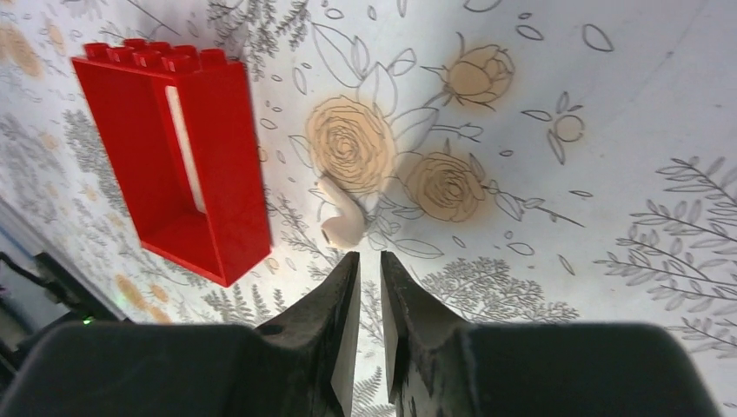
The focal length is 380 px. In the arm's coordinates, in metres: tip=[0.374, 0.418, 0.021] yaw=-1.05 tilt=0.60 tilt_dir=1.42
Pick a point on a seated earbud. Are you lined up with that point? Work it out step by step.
Seated earbud: pixel (344, 229)
Spot straight below the gripper: (385, 242)
Gap right in the picture: about -0.015 m
Gap up in the picture: about 0.005 m
Picture right, in the arm's axes = (cos(yaw), sin(yaw)) = (cos(-1.05), sin(-1.05)) = (0.498, -0.867)
Picture up, in the arm's axes = (-sin(yaw), cos(yaw)) = (0.867, 0.498)
Move = gap right * picture right + gap up * picture up = -0.015 * (0.498, -0.867) + 0.005 * (0.867, 0.498) = (-0.003, 0.015) m
Goal = tip + move = (0.374, 0.418) + (-0.003, 0.015) = (0.371, 0.433) m
Length of the move = sqrt((-0.003)^2 + 0.015^2) = 0.015 m
Lined up (within 0.02 m)? 0.015 < 0.02, so yes
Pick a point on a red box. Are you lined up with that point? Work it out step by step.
Red box: pixel (139, 135)
Spot straight below the gripper: (385, 242)
Gap right in the picture: about -0.124 m
Gap up in the picture: about 0.034 m
Picture right, in the arm's axes = (cos(yaw), sin(yaw)) = (cos(-1.05), sin(-1.05)) = (0.498, -0.867)
Picture up, in the arm's axes = (-sin(yaw), cos(yaw)) = (0.867, 0.498)
Move = gap right * picture right + gap up * picture up = -0.124 * (0.498, -0.867) + 0.034 * (0.867, 0.498) = (-0.032, 0.124) m
Goal = tip + move = (0.374, 0.418) + (-0.032, 0.124) = (0.342, 0.542) m
Length of the move = sqrt((-0.032)^2 + 0.124^2) = 0.128 m
Lined up (within 0.02 m)? 0.128 >= 0.02, so no
